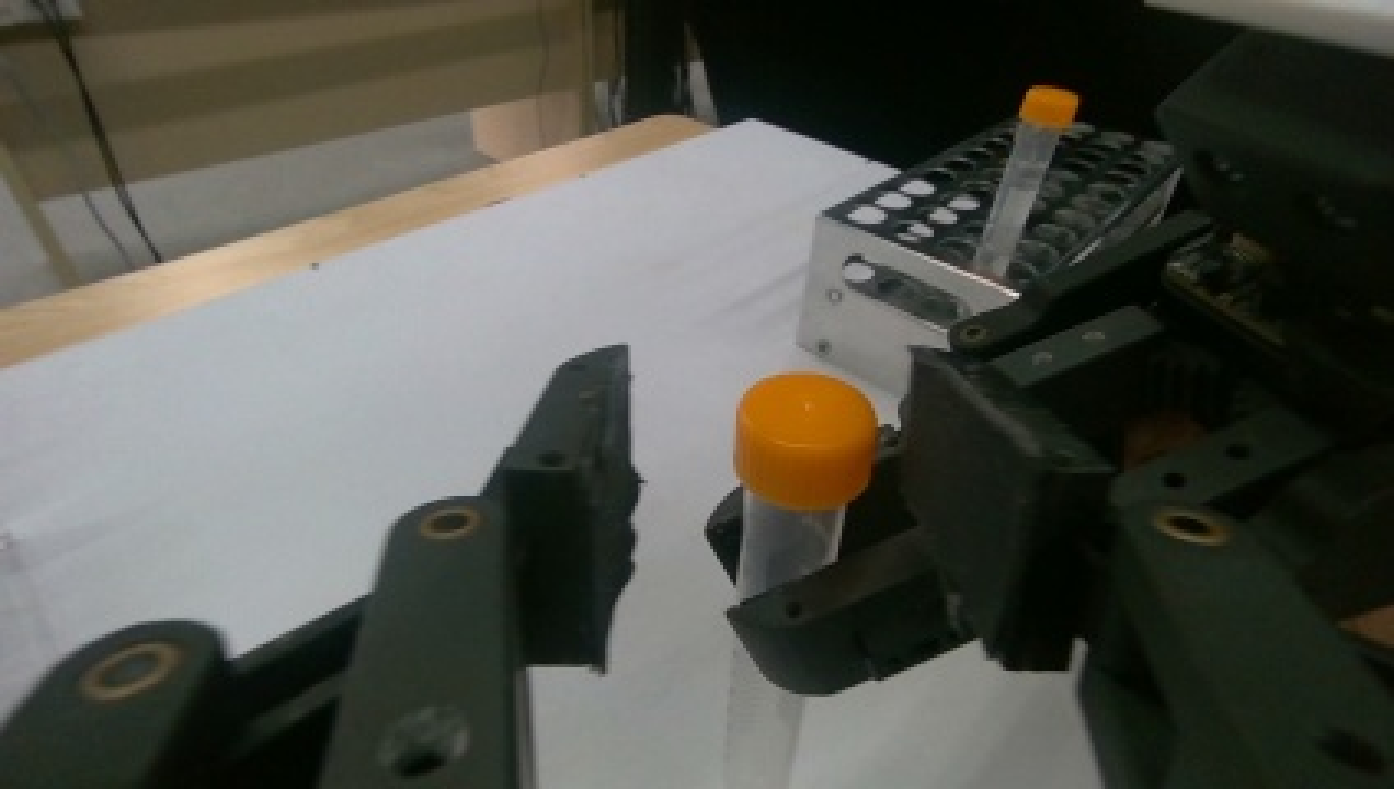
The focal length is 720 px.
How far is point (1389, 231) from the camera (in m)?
0.10
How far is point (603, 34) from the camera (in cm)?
172.9
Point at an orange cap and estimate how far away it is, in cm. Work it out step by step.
Pixel: (807, 419)
Endpoints: (738, 440), (876, 440)
Size in pixels = 876 - 738 = 138 px
Real size ~ 2.1 cm
Depth = focal length * real size / size in pixels = 720 * 2.1 / 138 = 11.0 cm
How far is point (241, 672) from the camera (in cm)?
6.3
